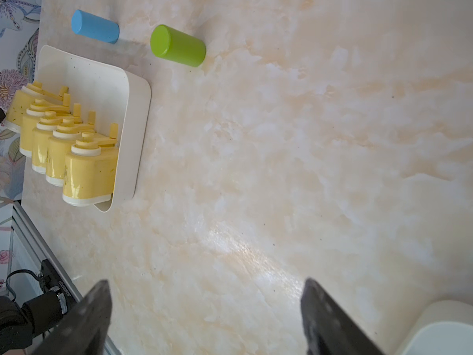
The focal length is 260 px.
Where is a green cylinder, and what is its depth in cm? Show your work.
Location: (176, 46)
Endpoints: (150, 36), (204, 58)
Size in pixels = sqrt((204 - 150)^2 + (58 - 36)^2) = 58 px
Real size ≈ 6.0 cm
Distance = focal length * real size / size in pixels = 260 * 6.0 / 58 = 26.9 cm
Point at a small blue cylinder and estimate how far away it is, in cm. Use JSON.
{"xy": [92, 26], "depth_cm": 35.9}
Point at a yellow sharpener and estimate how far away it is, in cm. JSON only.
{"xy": [29, 92], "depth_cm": 42.5}
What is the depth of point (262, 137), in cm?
25.9
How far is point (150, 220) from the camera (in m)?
0.366
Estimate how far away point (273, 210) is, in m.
0.256
